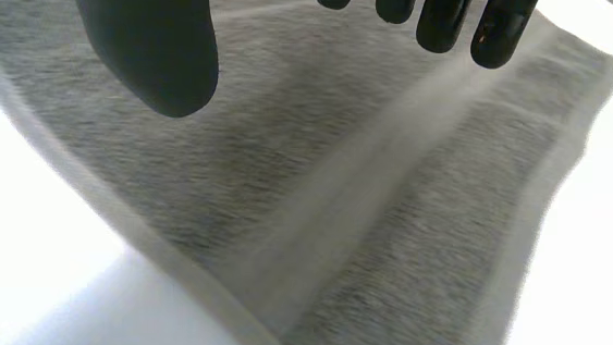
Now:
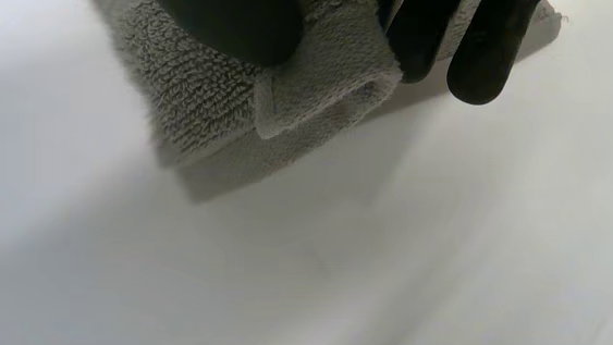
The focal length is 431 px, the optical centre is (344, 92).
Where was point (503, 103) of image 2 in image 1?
[605, 323]
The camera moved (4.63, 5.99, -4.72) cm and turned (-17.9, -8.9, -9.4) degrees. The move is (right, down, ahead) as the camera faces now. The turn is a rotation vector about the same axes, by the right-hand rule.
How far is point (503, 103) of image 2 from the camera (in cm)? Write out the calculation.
In image 1: (605, 323)
Lens distortion: small
Without the rotation = (605, 323) rotated by (17.9, 8.9, 9.4) degrees = (633, 226)
Parallax in x = 633 - 503 = 130 px
Pixels from centre = 633 - 344 = 289 px
Depth = (focal length * move right - pixels from centre * move ahead) / parallax = (431 * 4.63 - 289 * (-4.72)) / 130 = (1995.53 - (-1364.08)) / 130 = 3359.61 / 130 = 25.8 cm
